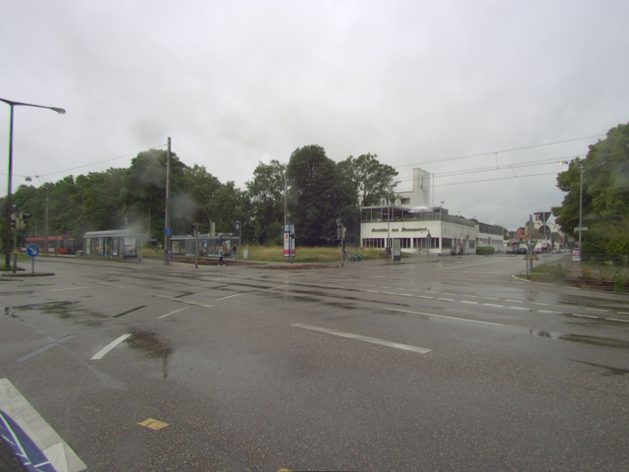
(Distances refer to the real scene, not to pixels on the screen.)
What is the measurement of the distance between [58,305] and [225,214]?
67672 mm

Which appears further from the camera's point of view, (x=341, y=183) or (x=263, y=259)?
(x=341, y=183)

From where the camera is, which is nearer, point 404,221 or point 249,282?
point 249,282

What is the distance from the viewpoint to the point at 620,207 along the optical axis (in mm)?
40070

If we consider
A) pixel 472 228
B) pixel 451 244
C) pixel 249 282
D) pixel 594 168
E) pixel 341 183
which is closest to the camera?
pixel 249 282

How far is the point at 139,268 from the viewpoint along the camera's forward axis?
32.6 meters

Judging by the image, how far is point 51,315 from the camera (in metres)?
8.44

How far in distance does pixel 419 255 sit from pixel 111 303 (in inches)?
1967

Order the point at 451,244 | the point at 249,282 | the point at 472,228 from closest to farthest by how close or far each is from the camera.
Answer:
the point at 249,282, the point at 451,244, the point at 472,228

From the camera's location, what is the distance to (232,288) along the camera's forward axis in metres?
14.9

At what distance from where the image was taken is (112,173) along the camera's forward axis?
8047 cm

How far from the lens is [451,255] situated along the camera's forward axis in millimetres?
58876

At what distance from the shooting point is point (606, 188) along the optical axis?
4238 cm

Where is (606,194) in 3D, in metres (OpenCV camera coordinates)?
(31.44, -4.37, 41.76)

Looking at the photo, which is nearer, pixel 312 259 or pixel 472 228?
pixel 312 259

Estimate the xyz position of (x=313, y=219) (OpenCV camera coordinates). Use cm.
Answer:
(-20, -259, 6214)

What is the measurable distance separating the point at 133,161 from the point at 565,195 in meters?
68.0

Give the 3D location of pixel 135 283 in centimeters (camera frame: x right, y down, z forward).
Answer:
(-752, 195, 1657)

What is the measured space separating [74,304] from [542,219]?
24.0 m

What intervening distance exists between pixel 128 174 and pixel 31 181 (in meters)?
32.8

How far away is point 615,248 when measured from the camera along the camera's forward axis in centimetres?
3059

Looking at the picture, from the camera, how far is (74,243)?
7430cm

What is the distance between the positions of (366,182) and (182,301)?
217ft
